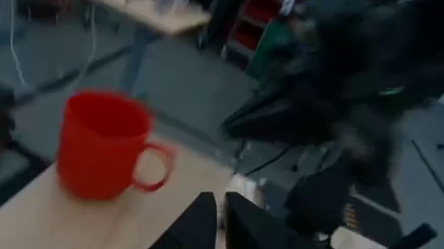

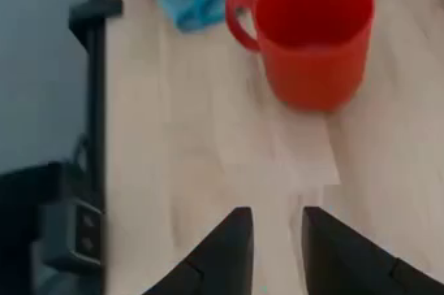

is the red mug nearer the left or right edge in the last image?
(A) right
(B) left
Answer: (A)
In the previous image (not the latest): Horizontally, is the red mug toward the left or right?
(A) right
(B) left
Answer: (B)
